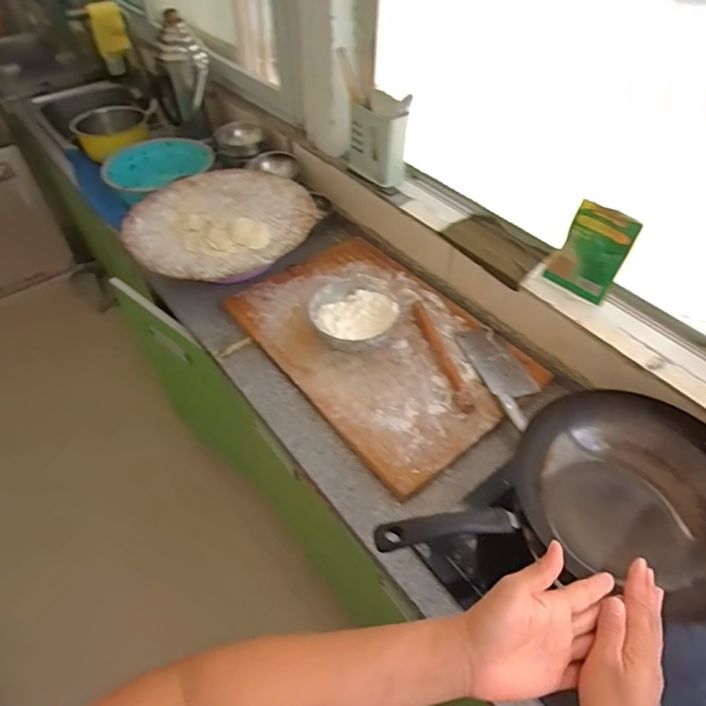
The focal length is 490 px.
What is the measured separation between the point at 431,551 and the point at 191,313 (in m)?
0.707

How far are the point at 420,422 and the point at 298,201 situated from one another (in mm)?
626

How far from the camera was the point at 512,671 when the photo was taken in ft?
1.231

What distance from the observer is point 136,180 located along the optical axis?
1414mm

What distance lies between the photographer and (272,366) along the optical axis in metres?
0.983

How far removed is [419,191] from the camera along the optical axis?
44.27 inches

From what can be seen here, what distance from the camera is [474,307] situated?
104.5cm

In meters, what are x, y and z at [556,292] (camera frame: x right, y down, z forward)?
(0.372, -0.110, 0.891)

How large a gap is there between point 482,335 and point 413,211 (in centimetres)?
30.7

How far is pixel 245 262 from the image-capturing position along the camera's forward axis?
99.6 centimetres

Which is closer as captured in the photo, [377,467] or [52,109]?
[377,467]

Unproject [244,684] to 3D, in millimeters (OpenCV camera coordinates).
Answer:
(-79, 240, 352)

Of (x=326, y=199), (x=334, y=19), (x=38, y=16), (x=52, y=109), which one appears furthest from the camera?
(x=38, y=16)

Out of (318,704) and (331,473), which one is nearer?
(318,704)

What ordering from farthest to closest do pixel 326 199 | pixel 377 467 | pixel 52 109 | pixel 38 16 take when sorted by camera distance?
pixel 38 16 > pixel 52 109 > pixel 326 199 > pixel 377 467

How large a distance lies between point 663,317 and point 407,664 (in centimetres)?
74.0

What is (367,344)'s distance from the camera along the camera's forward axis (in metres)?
0.914

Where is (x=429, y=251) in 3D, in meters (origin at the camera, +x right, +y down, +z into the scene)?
(0.168, -0.222, 1.069)

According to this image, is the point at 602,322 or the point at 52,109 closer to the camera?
the point at 602,322

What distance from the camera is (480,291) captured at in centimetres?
99.5

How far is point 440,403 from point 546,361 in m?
0.235

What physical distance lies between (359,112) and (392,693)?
3.446 ft

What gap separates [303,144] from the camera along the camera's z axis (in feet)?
4.203
